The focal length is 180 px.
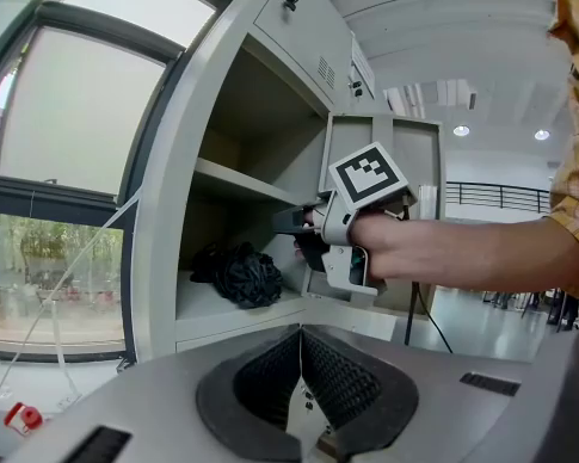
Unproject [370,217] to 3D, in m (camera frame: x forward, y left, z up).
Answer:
(0.182, -0.087, 0.015)

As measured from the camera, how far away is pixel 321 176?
1.226 ft

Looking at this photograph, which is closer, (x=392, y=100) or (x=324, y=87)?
(x=324, y=87)

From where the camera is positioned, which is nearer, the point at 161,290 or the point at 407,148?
the point at 161,290

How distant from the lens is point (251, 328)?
0.863ft

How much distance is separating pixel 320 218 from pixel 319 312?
0.986 ft

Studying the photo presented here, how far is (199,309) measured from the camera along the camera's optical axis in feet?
0.73

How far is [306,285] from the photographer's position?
362 mm

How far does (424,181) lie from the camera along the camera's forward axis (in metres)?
0.31

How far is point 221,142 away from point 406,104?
16.461 feet

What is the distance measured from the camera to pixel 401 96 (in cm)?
327.8

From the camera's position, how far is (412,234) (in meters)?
0.16

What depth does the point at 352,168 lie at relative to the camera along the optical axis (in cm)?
18.2

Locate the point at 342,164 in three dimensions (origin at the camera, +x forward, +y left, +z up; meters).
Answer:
(0.190, -0.058, 0.076)

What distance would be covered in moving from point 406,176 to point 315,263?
279mm

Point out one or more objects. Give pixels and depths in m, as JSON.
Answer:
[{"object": "umbrella", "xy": [239, 273], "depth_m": 0.255}]

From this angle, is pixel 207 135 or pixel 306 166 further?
pixel 207 135

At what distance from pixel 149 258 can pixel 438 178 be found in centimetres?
48.7
